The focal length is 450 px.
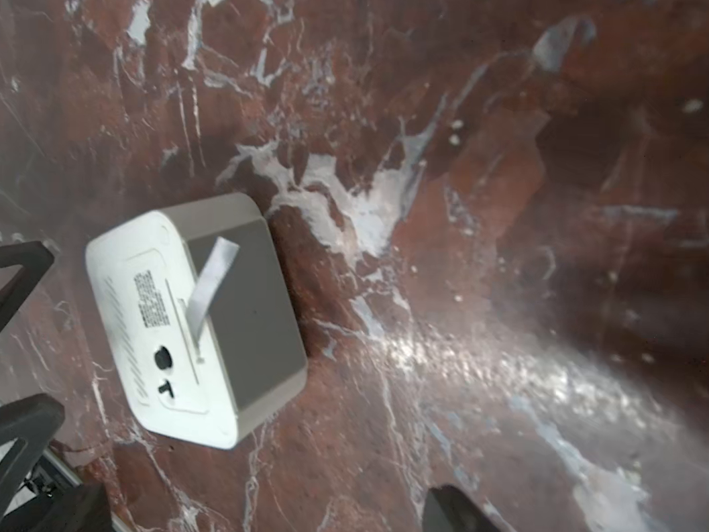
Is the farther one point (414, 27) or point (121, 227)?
point (121, 227)

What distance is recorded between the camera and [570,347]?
0.416 ft

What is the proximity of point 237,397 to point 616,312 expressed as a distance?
0.367ft

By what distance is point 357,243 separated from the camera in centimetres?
15.3

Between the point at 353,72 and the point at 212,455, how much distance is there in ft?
0.67

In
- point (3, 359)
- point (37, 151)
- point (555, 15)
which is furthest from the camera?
point (3, 359)

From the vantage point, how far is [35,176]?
296mm

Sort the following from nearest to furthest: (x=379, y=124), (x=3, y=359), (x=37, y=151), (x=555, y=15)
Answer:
(x=555, y=15) → (x=379, y=124) → (x=37, y=151) → (x=3, y=359)

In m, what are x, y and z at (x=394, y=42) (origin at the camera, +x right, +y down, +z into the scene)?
(0.010, -0.058, 0.128)

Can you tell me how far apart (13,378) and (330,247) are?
54.0 cm

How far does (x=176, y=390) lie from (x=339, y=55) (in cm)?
12.9

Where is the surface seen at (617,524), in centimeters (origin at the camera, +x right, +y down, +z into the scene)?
(6.4, 6.1, 13.3)

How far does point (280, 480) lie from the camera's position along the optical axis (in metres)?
0.21

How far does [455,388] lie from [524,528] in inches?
1.63

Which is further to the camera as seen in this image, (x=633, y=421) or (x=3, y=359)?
(x=3, y=359)

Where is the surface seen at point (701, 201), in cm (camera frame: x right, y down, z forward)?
(6.7, -1.2, 10.5)

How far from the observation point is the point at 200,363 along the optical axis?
0.514 ft

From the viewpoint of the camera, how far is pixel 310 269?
0.17m

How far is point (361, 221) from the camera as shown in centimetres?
15.0

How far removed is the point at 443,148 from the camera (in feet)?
0.42

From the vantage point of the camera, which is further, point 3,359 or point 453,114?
point 3,359

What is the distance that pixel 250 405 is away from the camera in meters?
0.16
